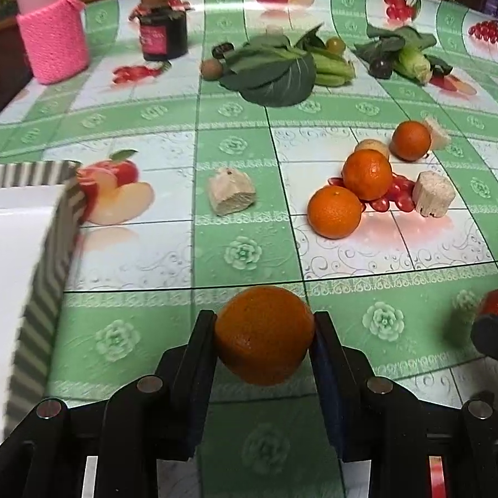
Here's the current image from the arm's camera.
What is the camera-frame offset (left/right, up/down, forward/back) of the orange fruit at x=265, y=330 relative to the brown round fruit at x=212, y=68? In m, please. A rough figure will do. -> 0.05 right; 0.20 down; 0.20 back
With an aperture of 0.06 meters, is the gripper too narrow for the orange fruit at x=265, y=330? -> no
